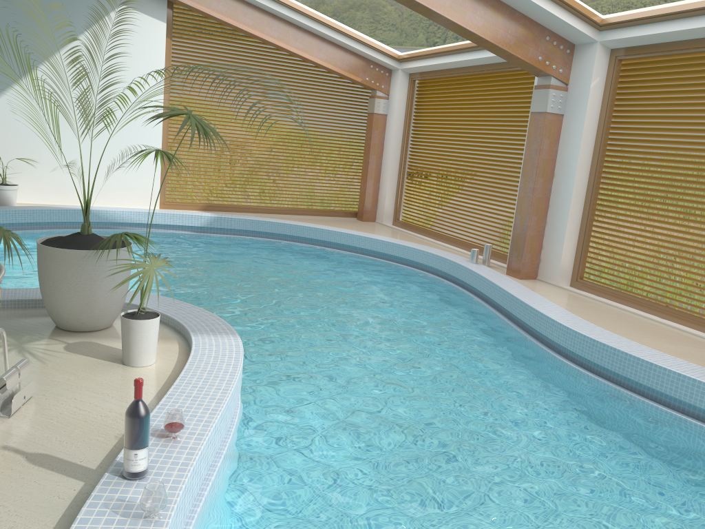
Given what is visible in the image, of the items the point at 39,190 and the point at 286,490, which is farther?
the point at 39,190

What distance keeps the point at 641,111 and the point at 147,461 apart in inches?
276

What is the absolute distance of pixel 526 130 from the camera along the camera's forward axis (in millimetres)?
9227

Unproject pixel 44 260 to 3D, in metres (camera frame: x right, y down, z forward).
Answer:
(-2.18, -0.03, 4.31)

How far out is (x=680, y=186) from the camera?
6.87 m

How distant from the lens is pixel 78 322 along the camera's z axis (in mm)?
4436

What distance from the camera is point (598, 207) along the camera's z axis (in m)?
14.9

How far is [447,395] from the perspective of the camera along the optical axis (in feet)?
15.4

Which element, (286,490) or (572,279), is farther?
(572,279)

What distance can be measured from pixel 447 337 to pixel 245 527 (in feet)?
12.0

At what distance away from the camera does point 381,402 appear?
14.6ft

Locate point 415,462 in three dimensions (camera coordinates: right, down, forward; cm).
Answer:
(38, 118, 364)

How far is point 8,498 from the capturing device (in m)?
2.51

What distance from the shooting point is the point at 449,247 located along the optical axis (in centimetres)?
1021

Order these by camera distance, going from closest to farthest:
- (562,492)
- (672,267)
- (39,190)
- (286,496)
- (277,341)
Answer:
(286,496) → (562,492) → (277,341) → (672,267) → (39,190)

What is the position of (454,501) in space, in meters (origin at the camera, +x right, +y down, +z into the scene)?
(0.54, 1.27, 3.27)

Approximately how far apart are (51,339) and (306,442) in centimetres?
201

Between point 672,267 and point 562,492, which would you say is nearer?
point 562,492

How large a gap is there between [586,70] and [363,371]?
500 centimetres

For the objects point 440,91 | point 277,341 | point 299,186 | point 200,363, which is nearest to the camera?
point 200,363

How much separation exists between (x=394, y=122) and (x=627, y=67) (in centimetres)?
517

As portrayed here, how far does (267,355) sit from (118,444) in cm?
221

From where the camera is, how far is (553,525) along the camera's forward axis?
3.15 metres
